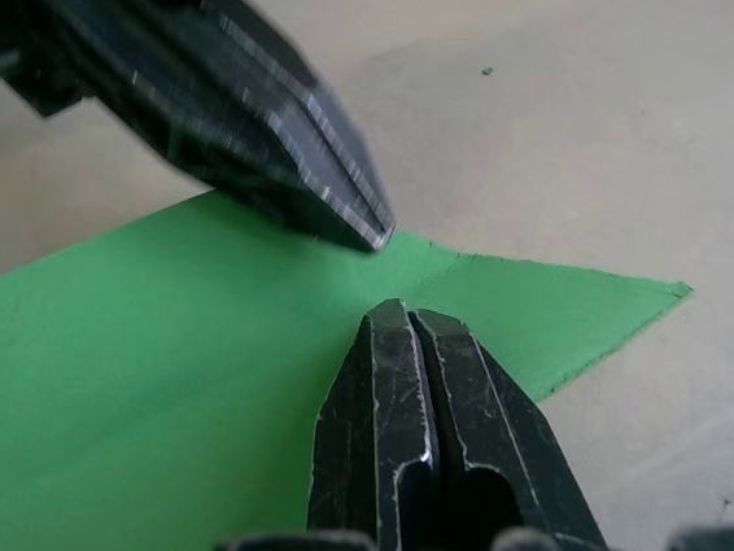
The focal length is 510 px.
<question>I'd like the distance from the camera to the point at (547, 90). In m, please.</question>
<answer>0.158 m</answer>
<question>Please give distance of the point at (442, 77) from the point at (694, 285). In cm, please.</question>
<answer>9.9 cm</answer>
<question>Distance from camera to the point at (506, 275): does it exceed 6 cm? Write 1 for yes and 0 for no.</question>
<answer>1</answer>
